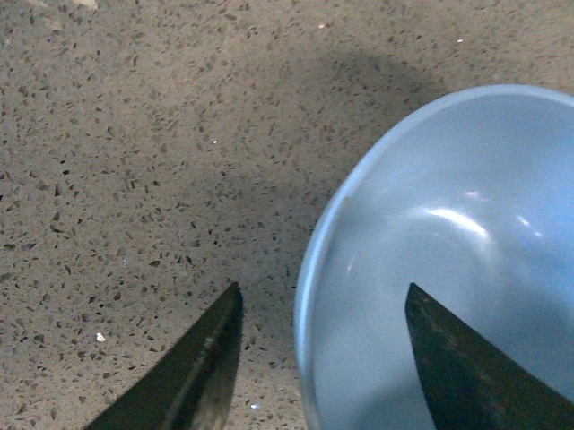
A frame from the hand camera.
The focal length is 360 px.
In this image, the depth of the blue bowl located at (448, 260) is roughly 142 mm.
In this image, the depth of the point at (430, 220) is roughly 138 mm.
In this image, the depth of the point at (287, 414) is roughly 129 mm.
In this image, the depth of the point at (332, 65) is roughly 141 mm.
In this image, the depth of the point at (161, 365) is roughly 68 mm.
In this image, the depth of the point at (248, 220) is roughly 128 mm.
